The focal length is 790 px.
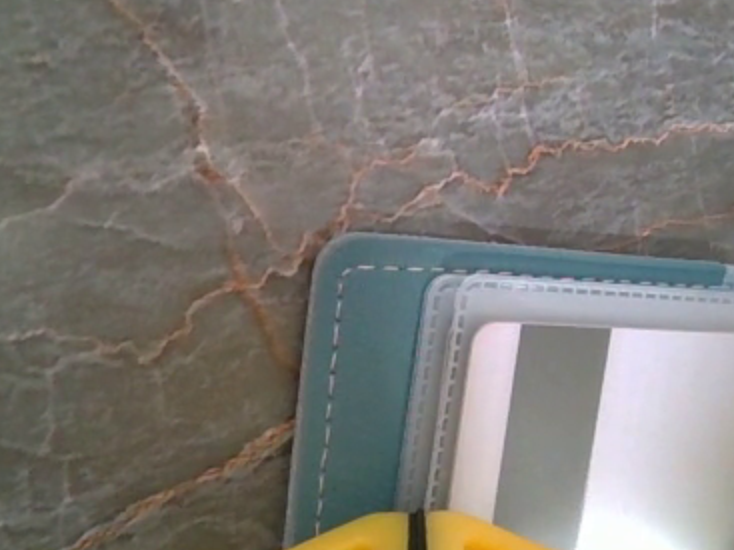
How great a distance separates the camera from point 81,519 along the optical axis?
3.46 inches

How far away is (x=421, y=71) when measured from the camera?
3.50 inches

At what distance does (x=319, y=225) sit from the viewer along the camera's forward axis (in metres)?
0.089

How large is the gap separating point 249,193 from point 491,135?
0.030 meters

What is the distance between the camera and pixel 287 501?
0.096 meters

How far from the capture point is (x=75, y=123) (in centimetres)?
7.8

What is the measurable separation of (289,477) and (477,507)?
0.024m

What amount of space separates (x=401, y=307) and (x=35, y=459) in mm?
43

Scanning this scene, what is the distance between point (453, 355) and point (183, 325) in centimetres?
3.2

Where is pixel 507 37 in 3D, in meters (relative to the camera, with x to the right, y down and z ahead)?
(0.017, -0.028, 0.091)

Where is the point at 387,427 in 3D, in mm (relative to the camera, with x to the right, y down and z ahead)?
(2, 18, 95)

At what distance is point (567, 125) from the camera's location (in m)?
0.097

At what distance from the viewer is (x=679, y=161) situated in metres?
0.104

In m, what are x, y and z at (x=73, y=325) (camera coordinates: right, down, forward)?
(-0.030, 0.005, 0.083)

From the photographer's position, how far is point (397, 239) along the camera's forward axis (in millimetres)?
92

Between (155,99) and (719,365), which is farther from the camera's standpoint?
(719,365)

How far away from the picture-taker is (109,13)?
77 millimetres

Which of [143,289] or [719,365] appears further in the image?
[719,365]

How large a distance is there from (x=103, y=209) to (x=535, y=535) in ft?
0.222

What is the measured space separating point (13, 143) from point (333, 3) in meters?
0.035
